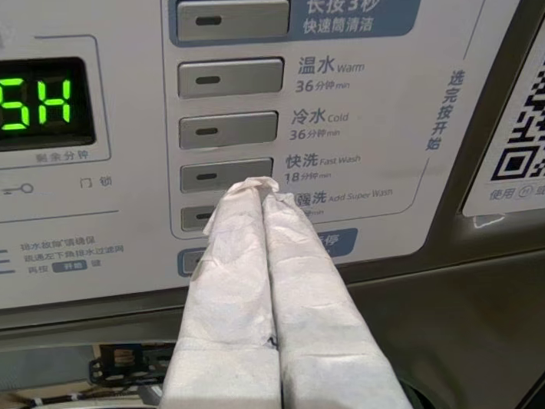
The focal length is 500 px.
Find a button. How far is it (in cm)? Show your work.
Location: (229, 78)
Edges: (179, 80), (282, 74)
Apparent size = √((282 - 179)² + (80 - 74)²) = 103 px
True size ≈ 2.6 cm
Depth = focal length · true size / apparent size = 500 · 2.6 / 103 = 12.6 cm
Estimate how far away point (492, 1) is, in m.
0.126
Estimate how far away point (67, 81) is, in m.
0.116
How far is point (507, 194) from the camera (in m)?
0.189
